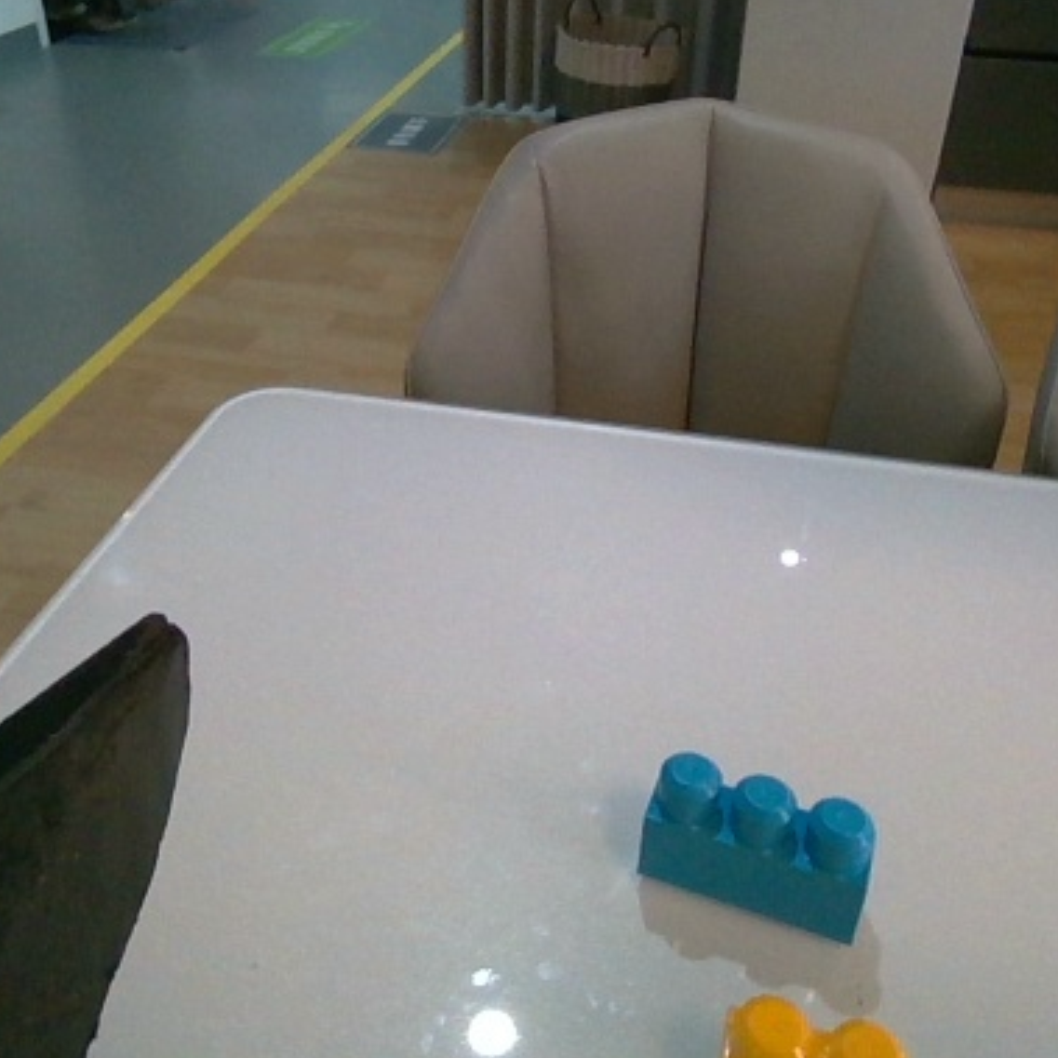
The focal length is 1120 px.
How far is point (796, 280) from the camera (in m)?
0.837
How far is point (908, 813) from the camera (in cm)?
52.1
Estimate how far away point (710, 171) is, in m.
0.837
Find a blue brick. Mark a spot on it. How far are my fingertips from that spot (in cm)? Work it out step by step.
Where the fingertips would meet: pixel (634, 663), depth ≈ 10.2 cm
Blue brick: pixel (741, 844), depth ≈ 45.2 cm
Forward = object depth − fingertip depth = 45.2 − 10.2 = 35.0 cm
Right of the fingertips ≈ 7.4 cm
Down from the fingertips ≈ 14.8 cm
Total distance = √(forward² + right² + down²) = √(35.0² + 7.4² + 14.8²) = 38.7 cm
